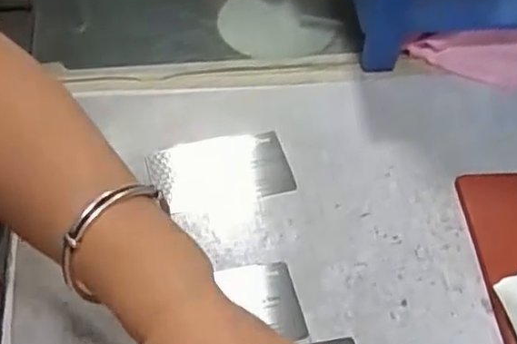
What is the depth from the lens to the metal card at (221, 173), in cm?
42.6
